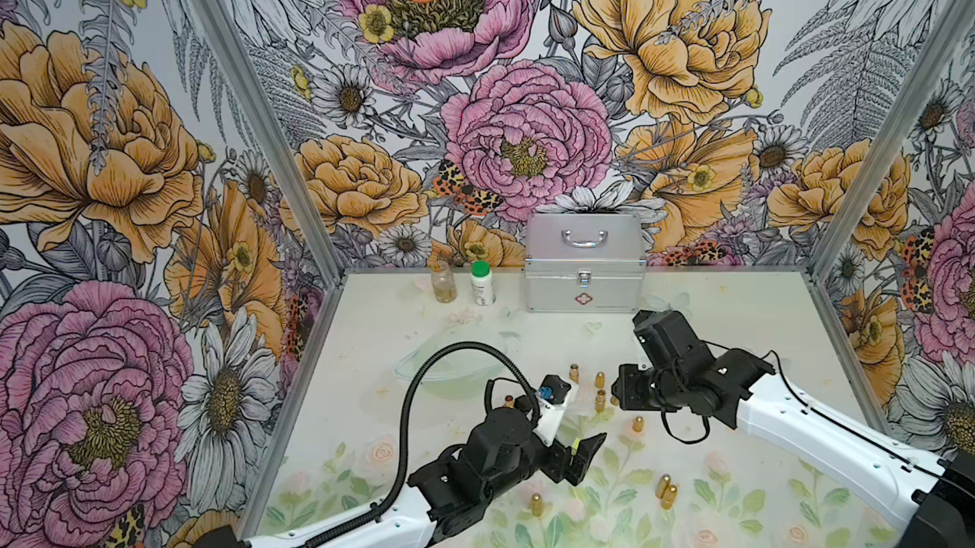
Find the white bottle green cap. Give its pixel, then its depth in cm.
(481, 275), 111.3 cm
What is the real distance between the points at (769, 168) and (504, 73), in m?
0.576
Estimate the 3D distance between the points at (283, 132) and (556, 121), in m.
0.535
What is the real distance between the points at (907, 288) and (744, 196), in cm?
36.5
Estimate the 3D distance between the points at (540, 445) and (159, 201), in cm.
64.0
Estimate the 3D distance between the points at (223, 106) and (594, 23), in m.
0.645
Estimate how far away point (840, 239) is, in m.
1.188
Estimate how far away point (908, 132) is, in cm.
96.6
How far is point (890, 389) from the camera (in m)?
1.025
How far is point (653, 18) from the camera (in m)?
0.851
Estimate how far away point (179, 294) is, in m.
0.764
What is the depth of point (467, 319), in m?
1.150
